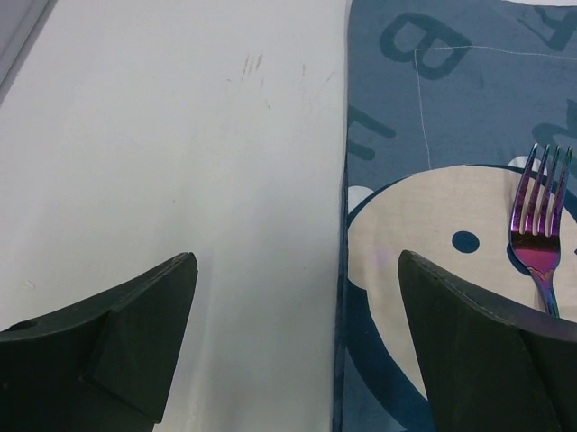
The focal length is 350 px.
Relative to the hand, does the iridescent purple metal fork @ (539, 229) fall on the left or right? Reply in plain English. Should be right.
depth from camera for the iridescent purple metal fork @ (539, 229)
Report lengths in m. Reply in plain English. Approximately 0.192 metres.
